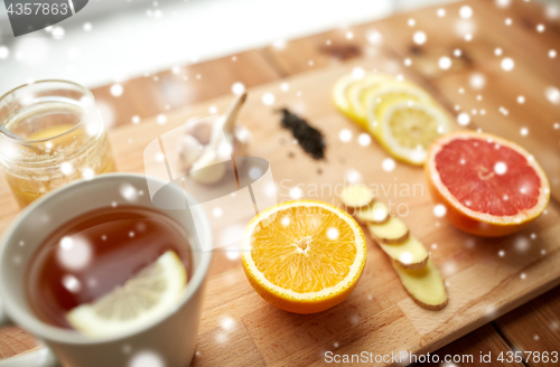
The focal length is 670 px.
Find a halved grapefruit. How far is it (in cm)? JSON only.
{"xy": [486, 182], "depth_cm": 43.9}
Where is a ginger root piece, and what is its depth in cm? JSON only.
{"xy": [423, 285], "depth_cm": 41.0}
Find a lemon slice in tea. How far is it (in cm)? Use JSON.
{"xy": [133, 300], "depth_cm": 32.9}
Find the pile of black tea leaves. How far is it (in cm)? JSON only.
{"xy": [305, 134], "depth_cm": 49.8}
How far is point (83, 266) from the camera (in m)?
0.353
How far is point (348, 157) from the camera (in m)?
0.488
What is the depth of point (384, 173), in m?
0.478
